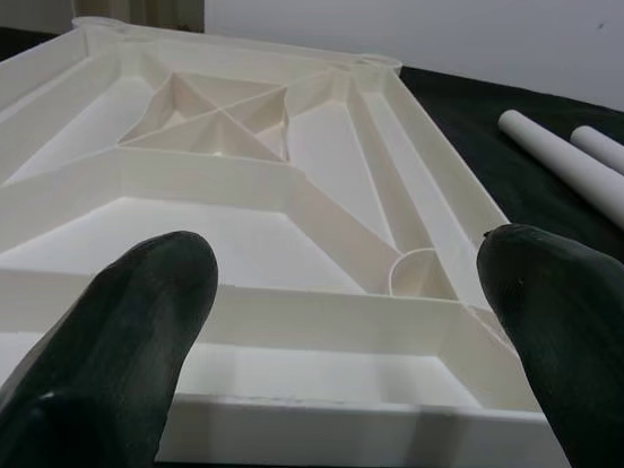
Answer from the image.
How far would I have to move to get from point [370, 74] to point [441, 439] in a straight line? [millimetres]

353 mm

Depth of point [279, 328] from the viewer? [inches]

6.5 in

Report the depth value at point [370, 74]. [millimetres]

420 mm

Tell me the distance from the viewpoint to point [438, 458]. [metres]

0.139 m

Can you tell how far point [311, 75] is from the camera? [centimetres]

39.7 cm

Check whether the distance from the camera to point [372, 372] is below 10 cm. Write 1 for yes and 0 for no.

0

